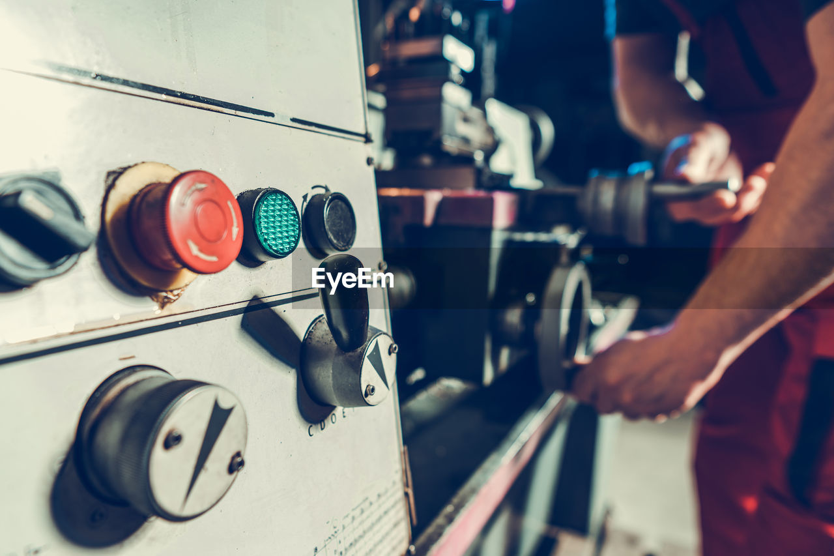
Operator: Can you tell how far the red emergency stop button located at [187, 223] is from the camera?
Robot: 8.5 inches
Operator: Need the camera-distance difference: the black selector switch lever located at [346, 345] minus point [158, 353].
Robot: 1.6 inches
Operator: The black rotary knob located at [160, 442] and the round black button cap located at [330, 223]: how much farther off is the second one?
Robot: 3.8 inches
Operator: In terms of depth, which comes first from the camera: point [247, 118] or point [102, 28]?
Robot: point [102, 28]
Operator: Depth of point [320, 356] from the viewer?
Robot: 11.2 inches
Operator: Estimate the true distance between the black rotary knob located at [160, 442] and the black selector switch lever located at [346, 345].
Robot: 3.8 inches
